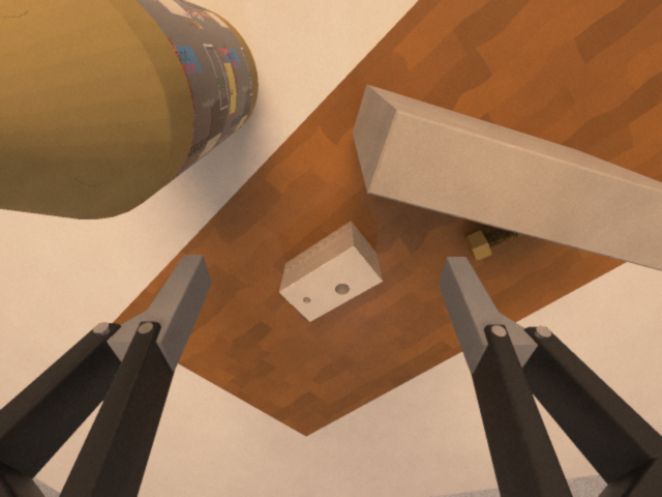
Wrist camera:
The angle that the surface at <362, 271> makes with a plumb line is 90°.
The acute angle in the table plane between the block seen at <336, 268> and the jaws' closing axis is 37°.
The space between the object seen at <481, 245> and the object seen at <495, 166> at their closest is 2cm.
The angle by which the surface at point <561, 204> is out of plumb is 90°.
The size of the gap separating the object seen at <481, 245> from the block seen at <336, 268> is 6cm.
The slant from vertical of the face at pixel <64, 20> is 31°.
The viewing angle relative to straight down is 31°.
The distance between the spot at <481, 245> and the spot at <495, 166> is 13cm.
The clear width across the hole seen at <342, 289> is 1cm.
